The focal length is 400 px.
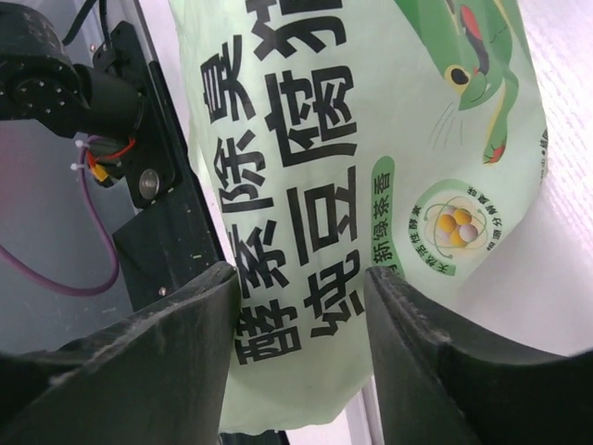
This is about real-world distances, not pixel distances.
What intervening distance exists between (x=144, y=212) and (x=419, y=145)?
13.60 inches

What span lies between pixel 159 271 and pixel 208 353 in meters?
0.314

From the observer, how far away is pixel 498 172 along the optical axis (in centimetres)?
15.5

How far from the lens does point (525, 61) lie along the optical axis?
16.7 centimetres

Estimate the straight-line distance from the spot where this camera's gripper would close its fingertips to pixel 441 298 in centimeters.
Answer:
5.7

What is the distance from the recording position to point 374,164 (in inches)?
4.94

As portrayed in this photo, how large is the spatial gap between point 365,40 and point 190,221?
11.72 inches

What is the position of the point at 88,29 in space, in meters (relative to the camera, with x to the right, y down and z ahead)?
(-0.247, -0.230, 0.478)

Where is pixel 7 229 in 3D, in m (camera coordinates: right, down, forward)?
(-0.424, 0.010, 0.594)

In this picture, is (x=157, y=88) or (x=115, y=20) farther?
(x=115, y=20)

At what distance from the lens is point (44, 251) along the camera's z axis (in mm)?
533

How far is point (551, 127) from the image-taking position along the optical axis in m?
0.222

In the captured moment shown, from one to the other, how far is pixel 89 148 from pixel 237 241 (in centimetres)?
37.0

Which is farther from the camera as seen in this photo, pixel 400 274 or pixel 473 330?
pixel 400 274

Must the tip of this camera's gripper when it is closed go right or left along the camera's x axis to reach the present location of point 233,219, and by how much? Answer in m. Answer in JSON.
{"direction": "left", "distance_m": 0.021}

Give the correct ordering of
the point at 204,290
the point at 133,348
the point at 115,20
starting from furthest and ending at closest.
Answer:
the point at 115,20 → the point at 204,290 → the point at 133,348

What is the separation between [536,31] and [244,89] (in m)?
0.207

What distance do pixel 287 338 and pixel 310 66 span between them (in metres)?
0.086

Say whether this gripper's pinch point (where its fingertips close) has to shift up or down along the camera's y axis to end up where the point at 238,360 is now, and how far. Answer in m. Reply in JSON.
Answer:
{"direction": "down", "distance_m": 0.029}

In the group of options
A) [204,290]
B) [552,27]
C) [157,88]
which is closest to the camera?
[204,290]

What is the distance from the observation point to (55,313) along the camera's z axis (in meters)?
0.516

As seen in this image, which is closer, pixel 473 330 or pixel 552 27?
pixel 473 330

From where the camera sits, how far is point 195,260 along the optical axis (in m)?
0.376

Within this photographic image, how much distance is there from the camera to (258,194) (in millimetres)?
118

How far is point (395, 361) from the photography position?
0.104m

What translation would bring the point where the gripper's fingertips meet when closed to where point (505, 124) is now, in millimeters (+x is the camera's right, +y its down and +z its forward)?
(81, -56, 5)

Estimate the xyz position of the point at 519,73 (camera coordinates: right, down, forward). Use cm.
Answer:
(9.2, -6.2, 16.1)
